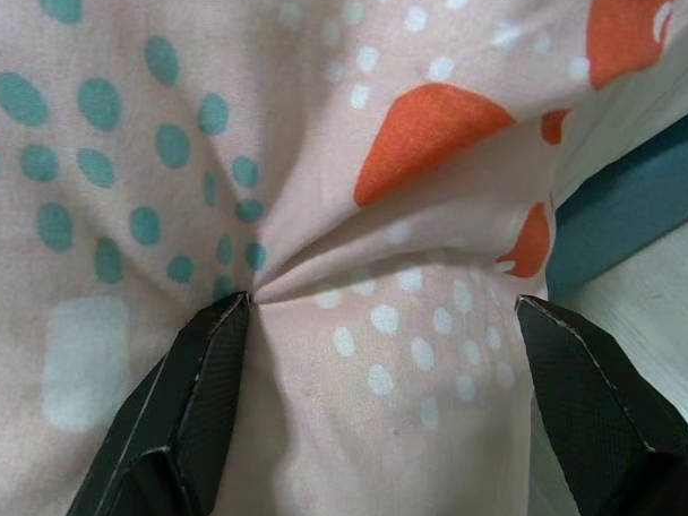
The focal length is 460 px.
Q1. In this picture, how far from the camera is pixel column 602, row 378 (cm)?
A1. 7.7 cm.

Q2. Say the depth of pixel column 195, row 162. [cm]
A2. 8.3 cm.

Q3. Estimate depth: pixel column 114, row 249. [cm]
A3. 7.8 cm.

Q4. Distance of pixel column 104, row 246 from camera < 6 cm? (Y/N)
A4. N.

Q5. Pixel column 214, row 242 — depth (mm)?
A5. 92 mm.

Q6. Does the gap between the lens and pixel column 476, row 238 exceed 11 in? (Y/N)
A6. N.

